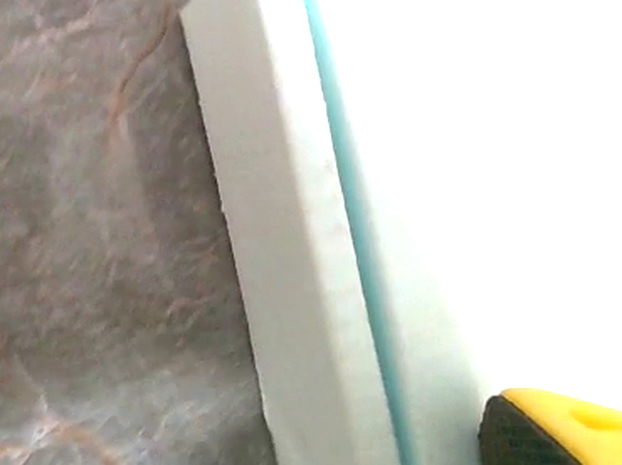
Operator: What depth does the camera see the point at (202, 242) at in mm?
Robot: ~125 mm.
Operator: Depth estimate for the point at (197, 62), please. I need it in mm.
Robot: ~117 mm.
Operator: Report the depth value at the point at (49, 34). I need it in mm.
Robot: ~108 mm.
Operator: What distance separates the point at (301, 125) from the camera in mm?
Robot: ~92 mm.
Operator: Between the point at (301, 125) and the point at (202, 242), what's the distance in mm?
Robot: ~42 mm.
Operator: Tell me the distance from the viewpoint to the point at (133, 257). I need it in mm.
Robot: ~118 mm.
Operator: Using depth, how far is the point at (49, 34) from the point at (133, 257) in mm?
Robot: ~43 mm.
